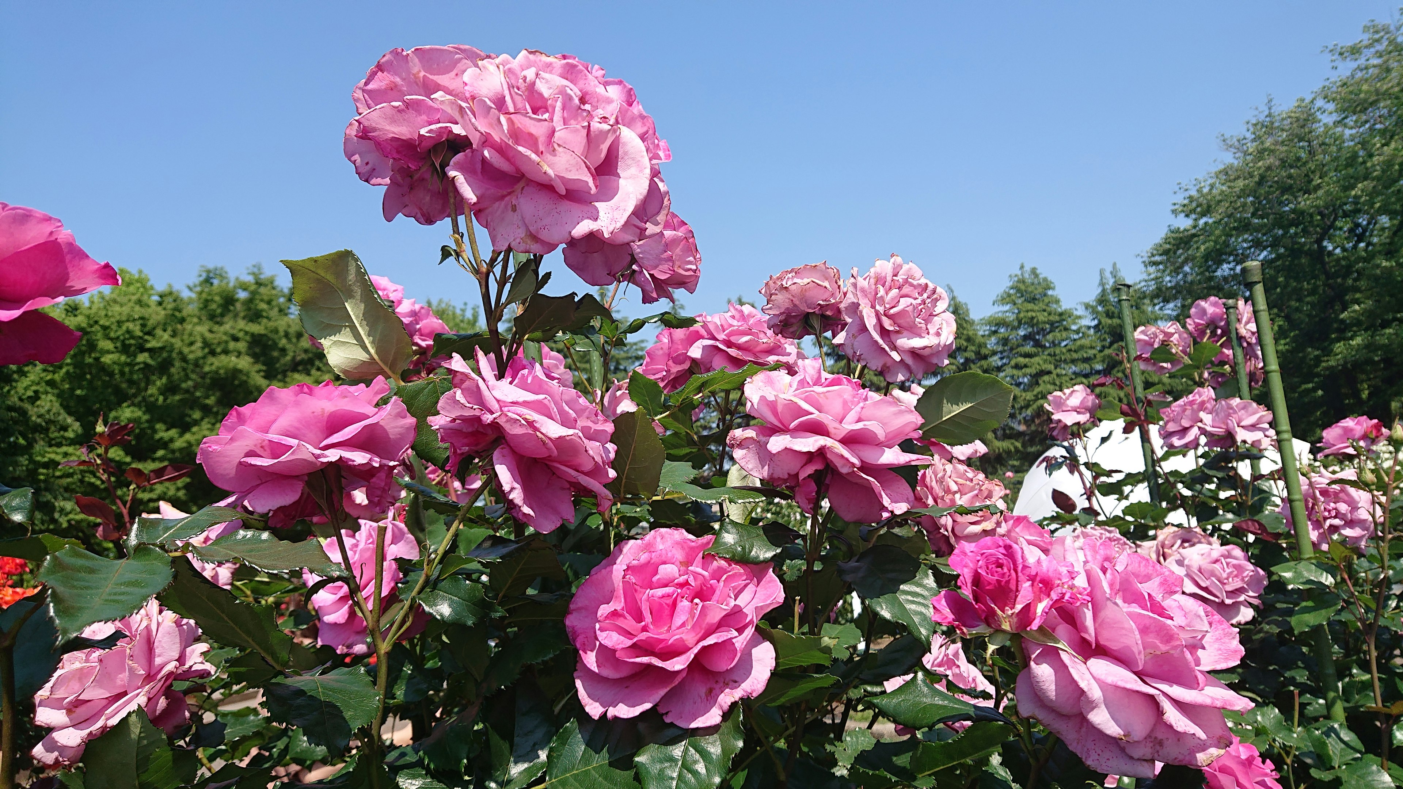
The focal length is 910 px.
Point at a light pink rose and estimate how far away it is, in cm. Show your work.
Position in the image: (1134, 671)
Opposite edges: (1086, 542), (1187, 764)
Span in pixels = √((1187 − 1086)² + (764 − 542)²) = 244 px
Actual span ≈ 12.2 cm
Distance = focal length × actual span ÷ span in pixels = 910 × 12.2 ÷ 244 = 45.5 cm
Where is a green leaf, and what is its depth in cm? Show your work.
Position in the image: (270, 553)
Opposite edges: (193, 547), (340, 564)
Span in pixels = √((340 − 193)² + (564 − 547)²) = 148 px
Actual span ≈ 7.3 cm
Distance = focal length × actual span ÷ span in pixels = 910 × 7.3 ÷ 148 = 44.9 cm
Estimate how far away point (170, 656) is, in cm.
57.3
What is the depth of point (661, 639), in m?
0.467
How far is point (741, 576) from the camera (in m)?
0.497
